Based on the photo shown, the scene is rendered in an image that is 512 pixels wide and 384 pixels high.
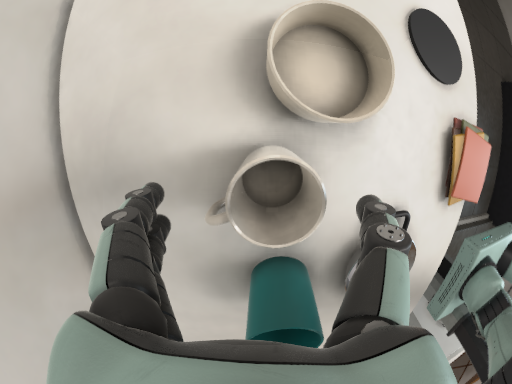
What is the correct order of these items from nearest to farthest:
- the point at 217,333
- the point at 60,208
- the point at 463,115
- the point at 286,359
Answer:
the point at 286,359 → the point at 463,115 → the point at 60,208 → the point at 217,333

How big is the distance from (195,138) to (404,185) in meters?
0.320

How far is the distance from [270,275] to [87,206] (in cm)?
36.5

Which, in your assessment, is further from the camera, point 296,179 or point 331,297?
point 331,297

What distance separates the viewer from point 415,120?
212 millimetres

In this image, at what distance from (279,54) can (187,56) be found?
11.8cm

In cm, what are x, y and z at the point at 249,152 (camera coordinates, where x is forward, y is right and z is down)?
(24.3, -0.8, -5.0)

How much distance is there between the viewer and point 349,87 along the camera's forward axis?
0.667 feet

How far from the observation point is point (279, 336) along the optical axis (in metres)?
0.242

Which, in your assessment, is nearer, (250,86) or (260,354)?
(260,354)

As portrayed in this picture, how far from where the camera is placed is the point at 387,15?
15.7 cm

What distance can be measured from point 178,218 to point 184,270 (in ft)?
0.355

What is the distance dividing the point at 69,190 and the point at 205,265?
351 mm

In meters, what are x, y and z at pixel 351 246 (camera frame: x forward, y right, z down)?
(0.287, 0.157, 0.090)

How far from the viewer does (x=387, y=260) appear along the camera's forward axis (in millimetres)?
65

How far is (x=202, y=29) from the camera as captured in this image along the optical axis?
0.186 m

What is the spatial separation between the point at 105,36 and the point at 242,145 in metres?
0.311

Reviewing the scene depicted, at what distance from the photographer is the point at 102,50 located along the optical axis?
7.35 inches

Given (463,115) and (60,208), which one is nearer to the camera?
(463,115)

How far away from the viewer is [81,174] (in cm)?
26.1

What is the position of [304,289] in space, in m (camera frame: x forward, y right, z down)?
(0.236, 0.065, 0.132)

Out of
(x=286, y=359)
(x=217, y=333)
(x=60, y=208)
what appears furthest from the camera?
(x=217, y=333)

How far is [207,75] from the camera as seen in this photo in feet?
0.689
